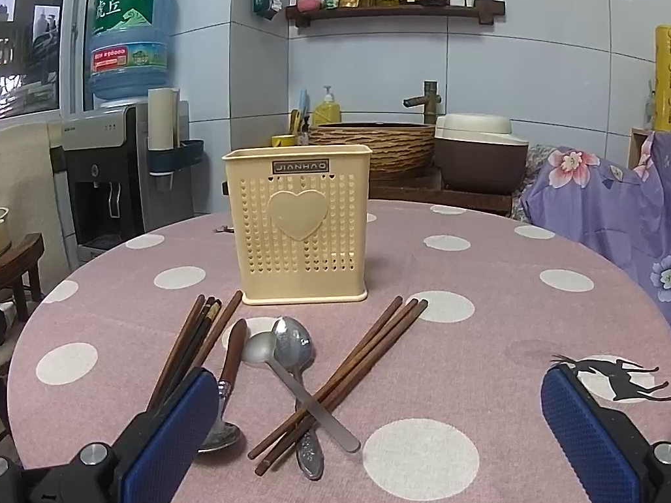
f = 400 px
(1) Determine whether the wooden-handled spoon or the cream perforated utensil holder is closer to the camera.
Solution: The wooden-handled spoon
(2) Exceeds 0.3 m in width: the cream perforated utensil holder?
Solution: No
(3) How far is the cream perforated utensil holder at pixel (302, 224) from the round pink dotted table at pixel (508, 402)? Roughly is fine.
Solution: ~0.25 m
